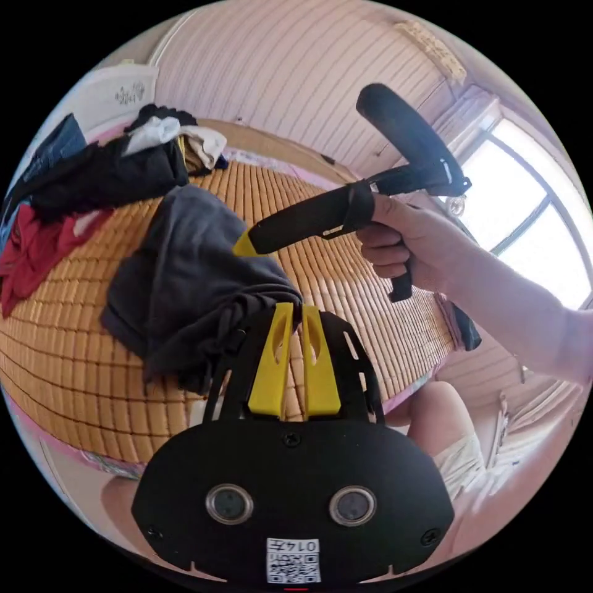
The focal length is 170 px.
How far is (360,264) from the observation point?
450mm

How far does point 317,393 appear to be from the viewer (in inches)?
2.58

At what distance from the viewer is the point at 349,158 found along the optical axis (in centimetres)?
131.3

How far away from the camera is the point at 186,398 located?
0.151 m

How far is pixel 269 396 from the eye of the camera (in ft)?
0.211

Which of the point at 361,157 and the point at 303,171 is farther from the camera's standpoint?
the point at 361,157

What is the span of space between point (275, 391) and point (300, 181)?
28.92 inches

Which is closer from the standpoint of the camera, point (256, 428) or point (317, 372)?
point (256, 428)

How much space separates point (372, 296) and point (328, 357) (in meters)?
0.361

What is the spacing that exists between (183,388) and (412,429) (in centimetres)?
51.3

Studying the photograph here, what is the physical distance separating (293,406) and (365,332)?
202mm

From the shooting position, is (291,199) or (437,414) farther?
(291,199)

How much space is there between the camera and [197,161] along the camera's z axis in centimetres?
30.3

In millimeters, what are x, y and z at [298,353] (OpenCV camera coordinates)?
(1, 71, 243)

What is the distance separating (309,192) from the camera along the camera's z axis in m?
0.559

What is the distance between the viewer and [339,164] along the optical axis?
4.081ft

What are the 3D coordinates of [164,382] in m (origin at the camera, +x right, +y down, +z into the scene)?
(-0.147, 0.086, 0.146)

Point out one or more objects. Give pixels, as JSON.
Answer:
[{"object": "gray short sleeve", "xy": [185, 278]}]
